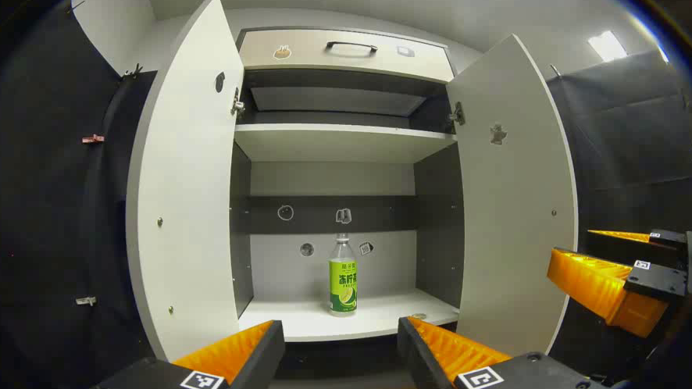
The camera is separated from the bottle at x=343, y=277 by 51.4 cm.
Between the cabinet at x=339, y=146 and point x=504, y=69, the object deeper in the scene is the cabinet at x=339, y=146.
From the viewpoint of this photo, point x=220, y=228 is 36.4 cm away.
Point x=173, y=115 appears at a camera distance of 20.6 cm.
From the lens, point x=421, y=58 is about 51.1 cm away.
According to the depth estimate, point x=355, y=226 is 71.4 cm from the camera.
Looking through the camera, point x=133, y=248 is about 14.6 cm away.
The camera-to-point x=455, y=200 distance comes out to 54.2 cm.
